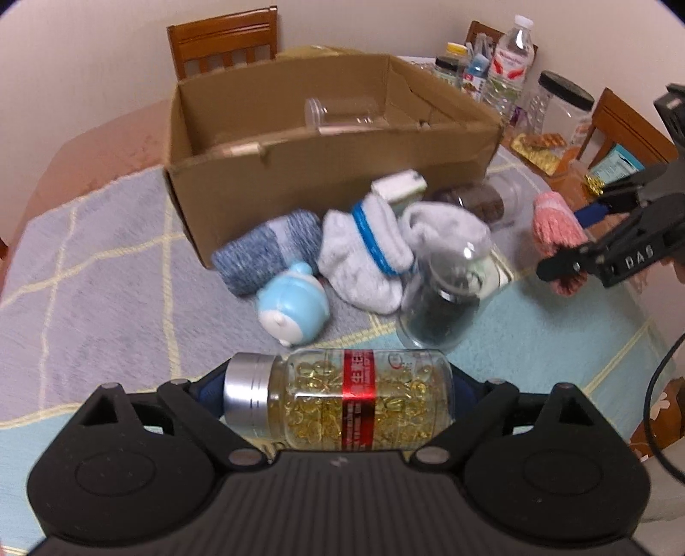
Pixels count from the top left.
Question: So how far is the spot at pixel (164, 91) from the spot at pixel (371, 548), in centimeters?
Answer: 130

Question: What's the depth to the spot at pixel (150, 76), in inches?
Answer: 32

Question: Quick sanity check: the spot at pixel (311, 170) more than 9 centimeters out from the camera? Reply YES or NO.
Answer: YES

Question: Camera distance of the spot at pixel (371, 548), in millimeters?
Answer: 37

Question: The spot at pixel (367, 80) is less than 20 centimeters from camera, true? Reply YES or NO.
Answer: NO

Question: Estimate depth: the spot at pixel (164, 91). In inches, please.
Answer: 34

